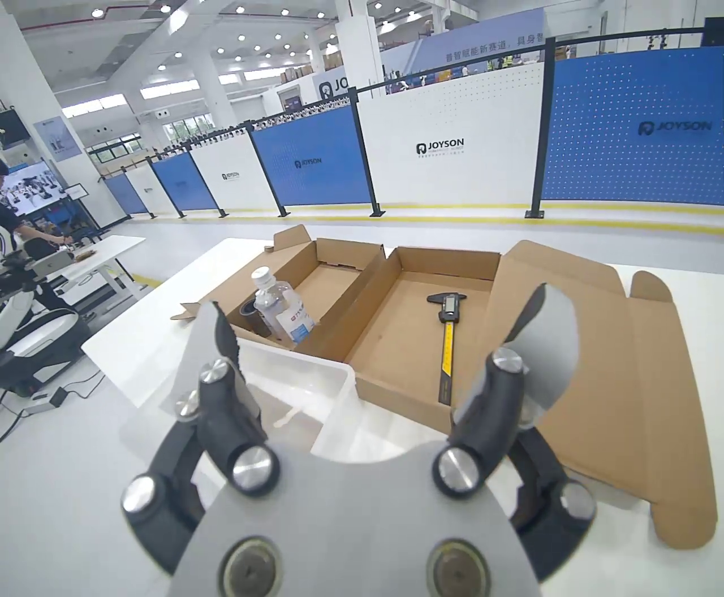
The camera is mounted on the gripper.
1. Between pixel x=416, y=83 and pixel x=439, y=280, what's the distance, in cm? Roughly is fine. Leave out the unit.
236
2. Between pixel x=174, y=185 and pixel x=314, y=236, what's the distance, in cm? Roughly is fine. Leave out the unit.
366
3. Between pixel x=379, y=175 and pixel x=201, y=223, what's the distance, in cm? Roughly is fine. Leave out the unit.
346
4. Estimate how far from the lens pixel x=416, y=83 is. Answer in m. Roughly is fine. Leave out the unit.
2.19
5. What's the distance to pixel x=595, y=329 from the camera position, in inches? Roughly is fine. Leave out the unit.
15
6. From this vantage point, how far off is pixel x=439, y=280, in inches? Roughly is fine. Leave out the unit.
23
